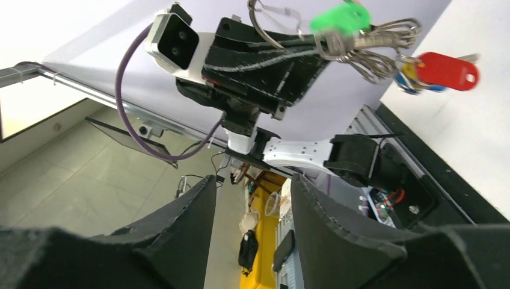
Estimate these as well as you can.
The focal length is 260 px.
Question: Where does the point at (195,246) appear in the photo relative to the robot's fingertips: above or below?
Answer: The point at (195,246) appears below the robot's fingertips in the photo.

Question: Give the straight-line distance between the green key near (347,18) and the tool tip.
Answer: Around 12.8 cm, I'd say.

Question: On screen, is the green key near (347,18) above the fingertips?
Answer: Yes.

